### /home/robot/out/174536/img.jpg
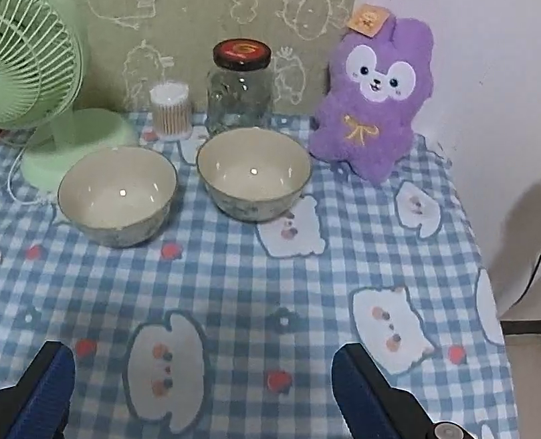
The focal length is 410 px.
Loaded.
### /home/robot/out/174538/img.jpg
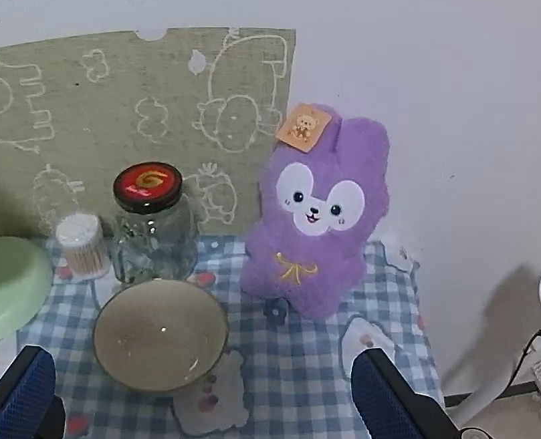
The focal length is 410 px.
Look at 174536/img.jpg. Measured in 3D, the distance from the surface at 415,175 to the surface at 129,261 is 40.4 centimetres.
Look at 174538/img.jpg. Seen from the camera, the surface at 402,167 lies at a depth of 49.2 centimetres.
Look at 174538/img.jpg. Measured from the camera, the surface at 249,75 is 40.2 centimetres away.
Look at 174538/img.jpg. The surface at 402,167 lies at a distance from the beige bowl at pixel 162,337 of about 34.4 centimetres.
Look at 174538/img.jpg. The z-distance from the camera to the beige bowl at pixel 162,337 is 39.6 centimetres.
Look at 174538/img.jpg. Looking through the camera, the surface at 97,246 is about 45.7 centimetres away.
